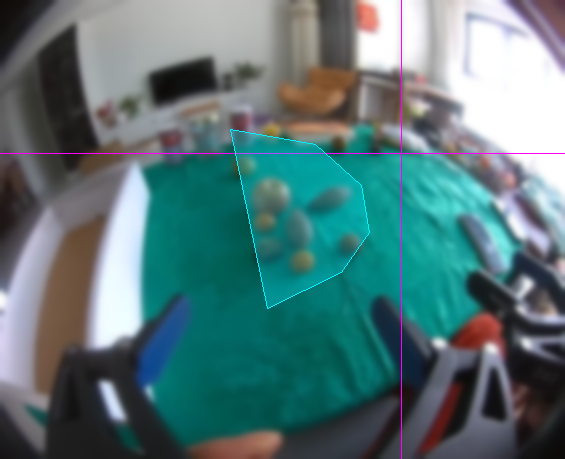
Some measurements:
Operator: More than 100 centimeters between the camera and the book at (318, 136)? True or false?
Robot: False
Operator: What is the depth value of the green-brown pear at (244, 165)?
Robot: 46.4 centimeters
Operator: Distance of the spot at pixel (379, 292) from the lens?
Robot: 26.9 centimeters
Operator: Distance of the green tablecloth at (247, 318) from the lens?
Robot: 25.5 centimeters
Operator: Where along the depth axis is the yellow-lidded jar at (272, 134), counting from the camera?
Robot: 61.0 centimeters
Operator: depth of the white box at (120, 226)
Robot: 26.5 centimeters
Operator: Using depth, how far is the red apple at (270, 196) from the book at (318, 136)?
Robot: 36.9 centimeters
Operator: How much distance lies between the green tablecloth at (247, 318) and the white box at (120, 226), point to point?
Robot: 23.1 centimeters
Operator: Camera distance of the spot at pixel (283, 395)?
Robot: 18.6 centimeters
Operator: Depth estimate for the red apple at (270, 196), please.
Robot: 35.0 centimeters
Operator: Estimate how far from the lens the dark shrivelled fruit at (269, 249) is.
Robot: 30.5 centimeters
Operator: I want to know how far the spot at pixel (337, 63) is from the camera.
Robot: 199.0 centimeters
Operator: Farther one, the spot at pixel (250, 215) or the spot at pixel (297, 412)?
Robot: The spot at pixel (250, 215)
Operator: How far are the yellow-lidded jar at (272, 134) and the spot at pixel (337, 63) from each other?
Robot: 237.3 centimeters
